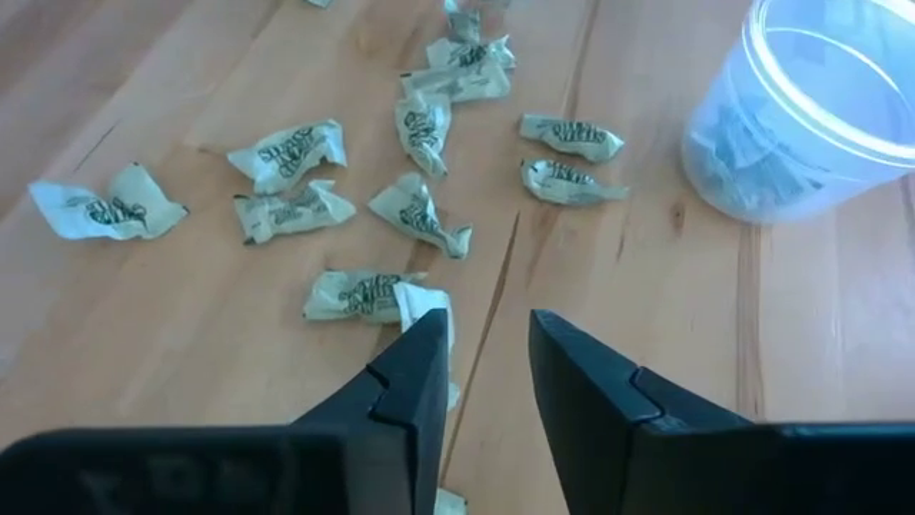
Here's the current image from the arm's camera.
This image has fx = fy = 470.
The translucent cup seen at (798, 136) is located 6.6 in from the end effector's fingertips.
